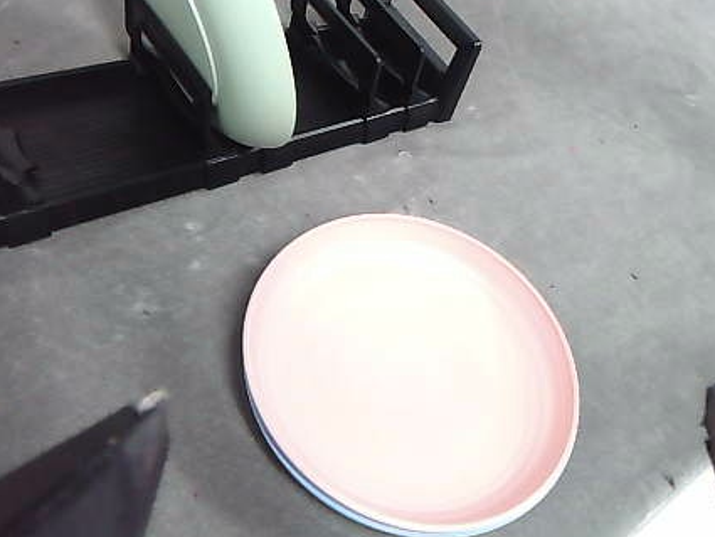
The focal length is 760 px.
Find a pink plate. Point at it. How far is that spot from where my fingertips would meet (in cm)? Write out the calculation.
Where the fingertips would meet: pixel (444, 412), depth ≈ 12.3 cm
Pink plate: pixel (413, 382), depth ≈ 45.8 cm
Ahead = object depth − fingertip depth = 45.8 − 12.3 = 33.5 cm
Right of the fingertips ≈ -1.6 cm
Down from the fingertips ≈ 6.3 cm
Distance = √(ahead² + right² + down²) = √(33.5² + (-1.6)² + 6.3²) = 34.1 cm
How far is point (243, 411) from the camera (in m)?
0.423
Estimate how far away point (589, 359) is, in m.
0.524
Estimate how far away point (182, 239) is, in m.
0.481
